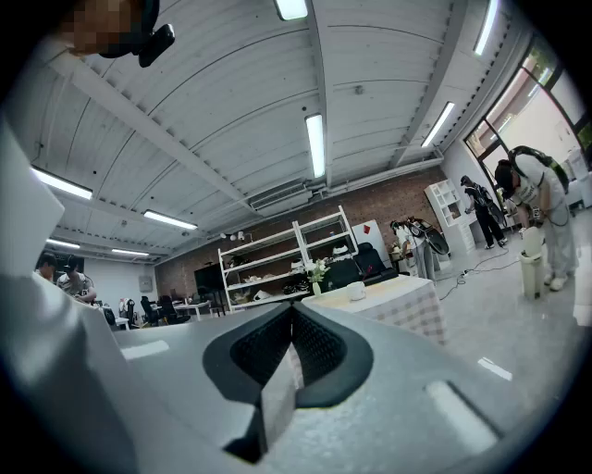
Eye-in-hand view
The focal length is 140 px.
Question: Which is the more faraway one, the surface at [413, 261] or the surface at [378, 216]?
Answer: Farther: the surface at [378, 216]

Question: What's the range from the camera to the surface at [178, 276]?
Answer: I'd say 4.08 m.

Question: Measured from the camera, is the surface at [248, 260] farther than the surface at [307, 107]? Answer yes or no.
Answer: Yes.

Question: What's the range from the camera to the surface at [201, 151]?
Answer: 1.56 m, roughly.

Question: How far is the surface at [184, 174] from where the picture was taken?
Answer: Approximately 1.80 m.

Question: Distance of the surface at [413, 261] relative to the surface at [178, 276]?
Answer: Best guess: 6.74 m.

Question: Determine the distance from the surface at [248, 260] to the surface at [184, 174].
Answer: 2.12 m or so.

